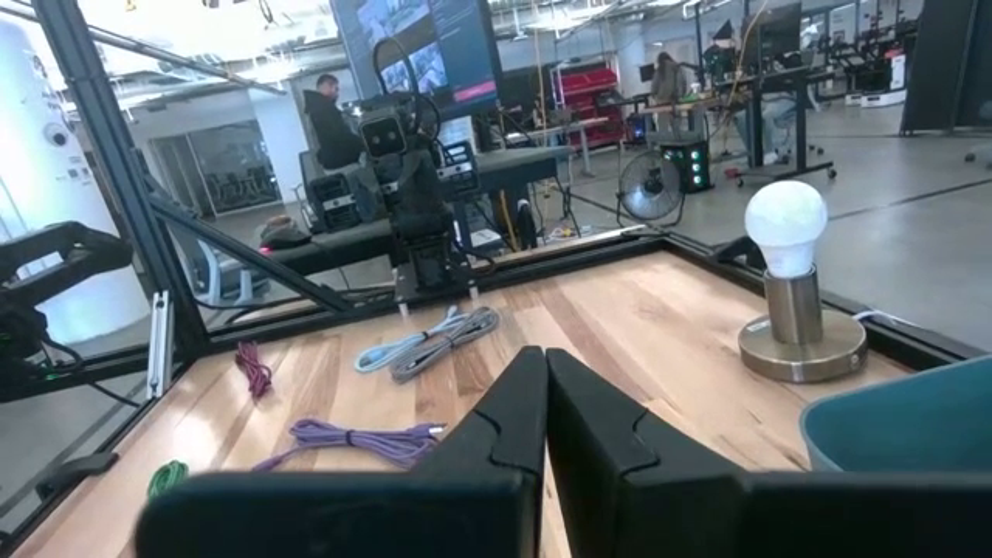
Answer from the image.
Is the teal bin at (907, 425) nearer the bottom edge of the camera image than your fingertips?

yes

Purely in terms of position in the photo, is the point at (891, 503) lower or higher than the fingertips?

lower

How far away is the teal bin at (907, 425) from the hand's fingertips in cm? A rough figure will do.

27 cm

